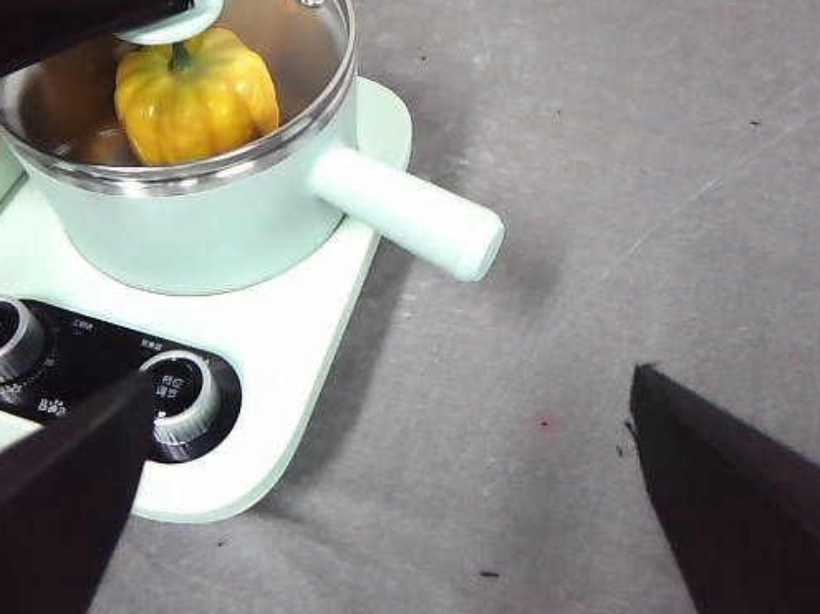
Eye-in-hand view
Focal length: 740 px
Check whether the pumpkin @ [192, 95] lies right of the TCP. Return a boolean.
False

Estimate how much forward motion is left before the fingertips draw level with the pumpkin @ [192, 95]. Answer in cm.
The pumpkin @ [192, 95] is 25.4 centimetres ahead.

